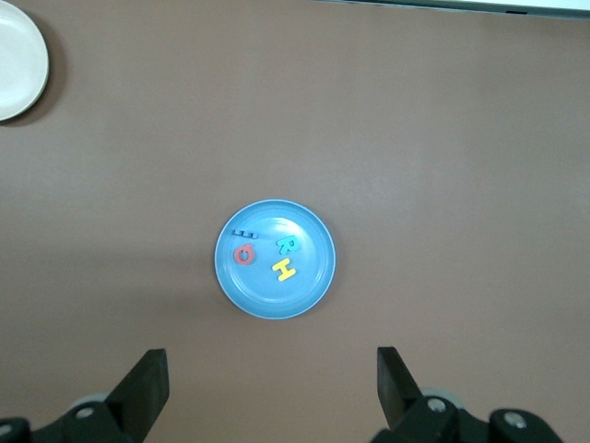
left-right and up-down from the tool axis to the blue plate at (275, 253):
2.2 centimetres to the left, 4.2 centimetres down
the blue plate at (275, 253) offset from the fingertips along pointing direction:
43.6 centimetres
